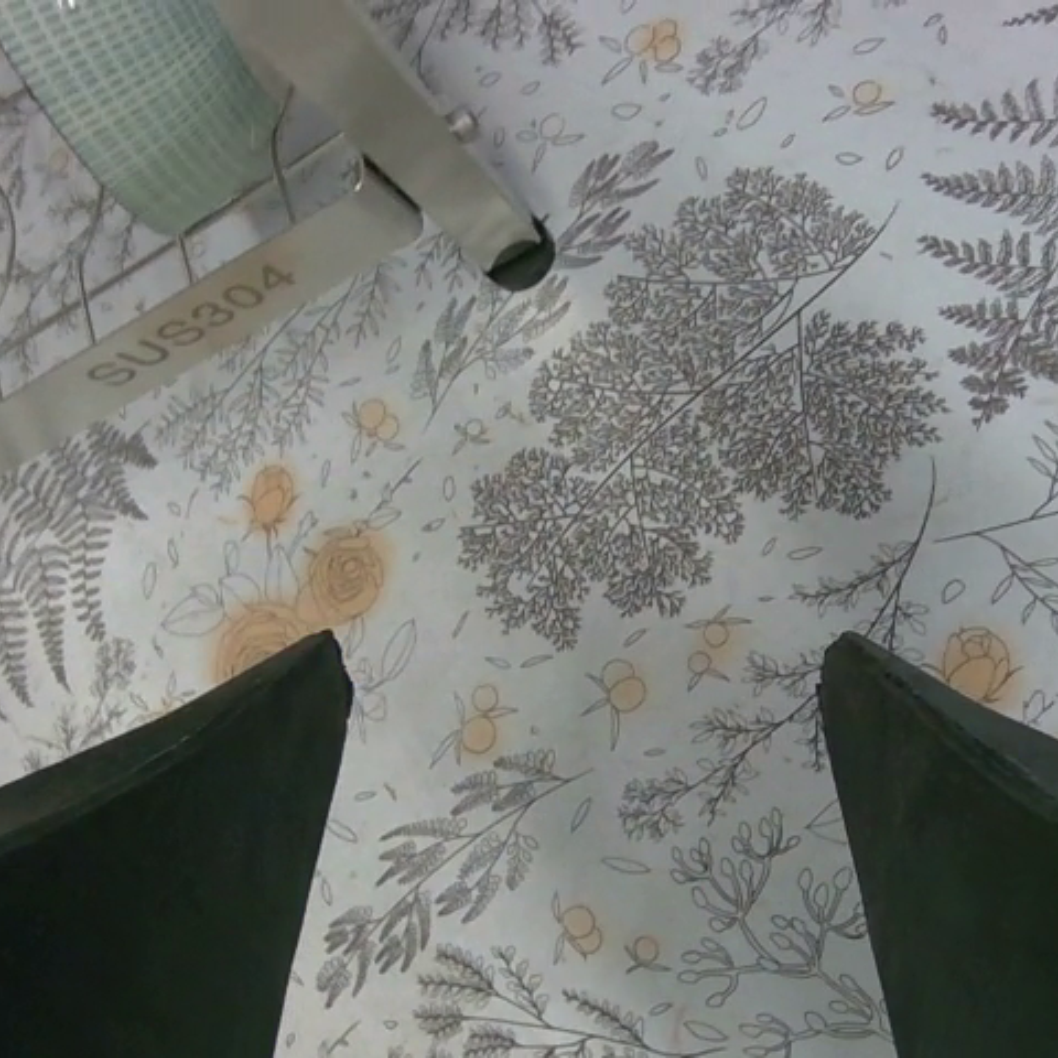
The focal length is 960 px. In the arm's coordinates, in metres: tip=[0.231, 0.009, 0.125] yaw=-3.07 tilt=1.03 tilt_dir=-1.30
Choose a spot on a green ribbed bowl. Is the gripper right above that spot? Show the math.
Green ribbed bowl: at (153, 98)
Spot straight below the gripper: (729, 658)
Error right in the image ≈ -0.110 m
Error up in the image ≈ 0.128 m
Image right, in the arm's axes = (cos(yaw), sin(yaw)) = (cos(-3.07), sin(-3.07)) = (-0.997, -0.072)
Image up, in the arm's axes = (-sin(yaw), cos(yaw)) = (0.072, -0.997)
Move = error right × image right + error up × image up = -0.110 × (-0.997, -0.072) + 0.128 × (0.072, -0.997) = (0.119, -0.120) m
Target = tip + move = (0.231, 0.009) + (0.119, -0.120) = (0.350, -0.111) m
Distance to move = √(0.119² + (-0.120)²) = 0.169 m
Lined up (within 0.02 m)? 0.169 ≥ 0.02, so no
